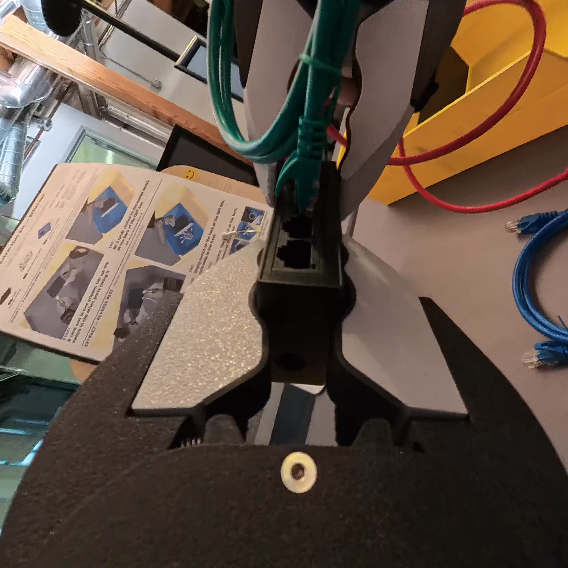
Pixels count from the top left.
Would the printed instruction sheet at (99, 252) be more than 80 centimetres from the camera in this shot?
nope
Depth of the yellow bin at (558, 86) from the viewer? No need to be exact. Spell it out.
twenty-two centimetres
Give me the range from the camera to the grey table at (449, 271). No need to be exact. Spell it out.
thirty-three centimetres
